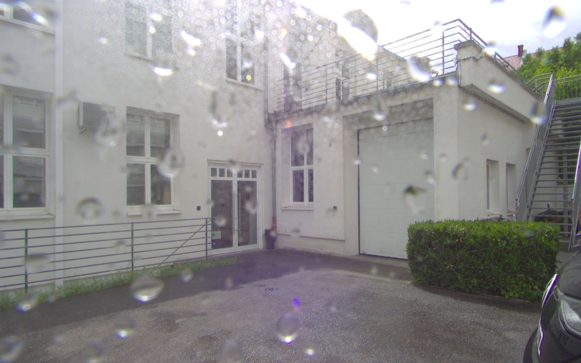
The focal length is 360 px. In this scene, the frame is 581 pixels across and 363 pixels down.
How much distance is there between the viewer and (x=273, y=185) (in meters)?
11.3

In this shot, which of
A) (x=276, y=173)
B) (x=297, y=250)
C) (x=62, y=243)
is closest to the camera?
(x=62, y=243)

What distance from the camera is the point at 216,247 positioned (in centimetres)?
1011

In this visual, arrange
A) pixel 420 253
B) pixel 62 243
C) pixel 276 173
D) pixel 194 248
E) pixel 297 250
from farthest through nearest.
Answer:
pixel 276 173
pixel 297 250
pixel 194 248
pixel 62 243
pixel 420 253

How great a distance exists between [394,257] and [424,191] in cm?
182

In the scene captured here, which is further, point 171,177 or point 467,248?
point 171,177

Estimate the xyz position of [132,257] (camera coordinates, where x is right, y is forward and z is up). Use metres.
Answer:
(-3.67, 8.33, -1.71)

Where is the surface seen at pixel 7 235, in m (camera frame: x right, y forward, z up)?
(-5.32, 6.70, -0.99)

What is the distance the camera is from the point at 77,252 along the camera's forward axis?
24.7ft

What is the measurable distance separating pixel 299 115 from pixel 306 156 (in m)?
2.43

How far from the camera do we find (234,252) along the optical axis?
10.5 metres

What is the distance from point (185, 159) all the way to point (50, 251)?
3593 mm

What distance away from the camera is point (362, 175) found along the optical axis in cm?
1006

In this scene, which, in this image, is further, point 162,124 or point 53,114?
point 162,124

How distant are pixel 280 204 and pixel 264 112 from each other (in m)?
2.82

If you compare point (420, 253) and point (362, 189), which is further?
point (362, 189)

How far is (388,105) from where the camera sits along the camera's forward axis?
8707 millimetres

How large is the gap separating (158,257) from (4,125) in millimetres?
4723

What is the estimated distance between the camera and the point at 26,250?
18.6 ft

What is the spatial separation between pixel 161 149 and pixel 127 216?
3609 millimetres

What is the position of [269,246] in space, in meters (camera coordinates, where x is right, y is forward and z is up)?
(-0.66, 11.02, -1.91)

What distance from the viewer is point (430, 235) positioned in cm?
589

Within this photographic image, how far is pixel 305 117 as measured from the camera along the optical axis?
10564 millimetres
